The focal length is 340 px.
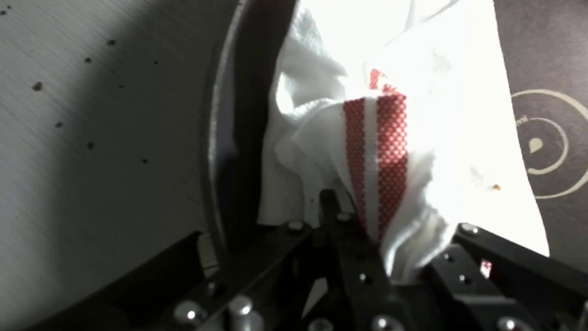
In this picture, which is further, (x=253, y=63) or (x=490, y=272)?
(x=253, y=63)

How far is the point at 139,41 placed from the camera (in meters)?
0.222

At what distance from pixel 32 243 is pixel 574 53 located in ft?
1.144

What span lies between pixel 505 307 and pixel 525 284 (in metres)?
0.034

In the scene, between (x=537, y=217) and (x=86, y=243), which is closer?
(x=537, y=217)

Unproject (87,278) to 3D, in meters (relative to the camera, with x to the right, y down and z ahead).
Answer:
(-0.138, 0.075, 0.225)

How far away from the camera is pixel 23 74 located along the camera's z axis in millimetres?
237

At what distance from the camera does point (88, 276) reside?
0.225 metres

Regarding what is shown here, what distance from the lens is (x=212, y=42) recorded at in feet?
0.699

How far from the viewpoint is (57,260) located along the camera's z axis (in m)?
0.230

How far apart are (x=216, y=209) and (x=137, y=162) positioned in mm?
102

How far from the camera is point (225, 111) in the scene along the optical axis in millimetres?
156

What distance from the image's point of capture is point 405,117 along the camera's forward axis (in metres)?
0.106

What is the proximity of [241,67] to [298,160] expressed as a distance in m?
0.053

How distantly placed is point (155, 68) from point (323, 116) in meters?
0.139

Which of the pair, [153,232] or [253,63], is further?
[153,232]

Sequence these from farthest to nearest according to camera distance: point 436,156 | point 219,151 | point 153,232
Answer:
1. point 153,232
2. point 219,151
3. point 436,156

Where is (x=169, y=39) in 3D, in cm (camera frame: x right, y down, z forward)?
(-8.1, -8.2, 21.9)

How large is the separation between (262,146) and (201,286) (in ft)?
0.319

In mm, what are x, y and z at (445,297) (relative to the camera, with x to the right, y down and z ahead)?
(39, 34, 88)

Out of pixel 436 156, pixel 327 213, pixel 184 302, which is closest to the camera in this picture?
pixel 184 302

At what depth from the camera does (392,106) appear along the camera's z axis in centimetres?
10.6

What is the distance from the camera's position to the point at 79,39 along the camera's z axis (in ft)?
0.757
